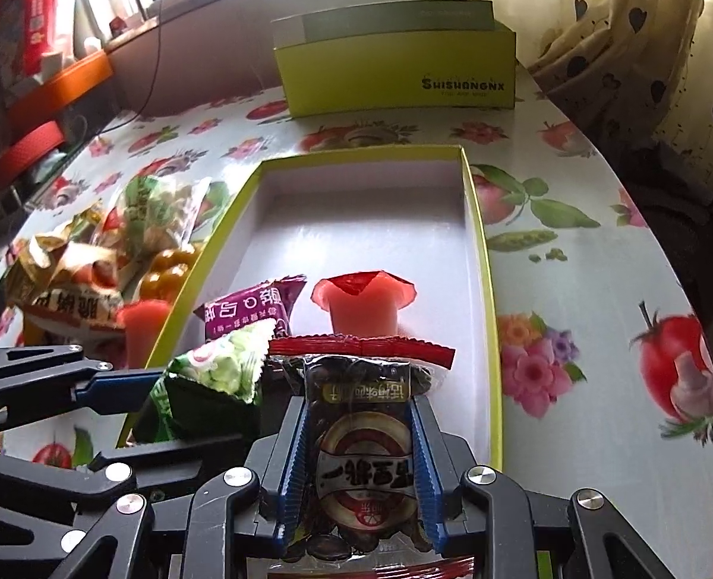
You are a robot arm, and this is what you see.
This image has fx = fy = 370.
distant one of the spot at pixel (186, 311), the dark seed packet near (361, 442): spot at pixel (186, 311)
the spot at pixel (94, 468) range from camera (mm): 75
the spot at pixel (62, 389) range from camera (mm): 111
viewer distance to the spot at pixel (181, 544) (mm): 59
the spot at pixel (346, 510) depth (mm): 95
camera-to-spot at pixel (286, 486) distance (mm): 74
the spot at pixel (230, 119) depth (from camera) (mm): 474
